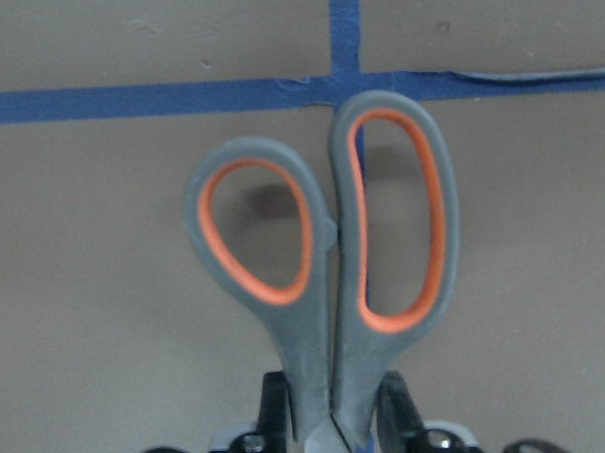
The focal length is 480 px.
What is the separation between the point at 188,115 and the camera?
0.158m

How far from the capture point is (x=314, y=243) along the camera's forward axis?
5.51 inches

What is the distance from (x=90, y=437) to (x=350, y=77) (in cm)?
15.8

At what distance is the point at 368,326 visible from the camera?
0.463 feet

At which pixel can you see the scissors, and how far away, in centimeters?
(316, 291), 13.7 centimeters

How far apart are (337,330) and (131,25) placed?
0.115 metres

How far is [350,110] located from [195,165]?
0.175 feet

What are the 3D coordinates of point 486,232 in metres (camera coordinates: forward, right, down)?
(0.172, 0.066, 0.002)

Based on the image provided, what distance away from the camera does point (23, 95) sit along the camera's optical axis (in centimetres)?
15.3

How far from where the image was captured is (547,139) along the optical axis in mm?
168

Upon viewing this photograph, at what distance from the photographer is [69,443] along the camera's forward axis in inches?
6.81

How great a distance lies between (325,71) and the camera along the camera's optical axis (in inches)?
6.26

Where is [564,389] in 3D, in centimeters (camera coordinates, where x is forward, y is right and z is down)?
(18.4, 10.0, 6.3)

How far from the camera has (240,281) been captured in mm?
143

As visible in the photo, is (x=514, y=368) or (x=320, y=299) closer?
(x=320, y=299)

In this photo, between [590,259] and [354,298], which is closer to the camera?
[354,298]

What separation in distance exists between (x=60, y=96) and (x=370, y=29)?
4.05 inches
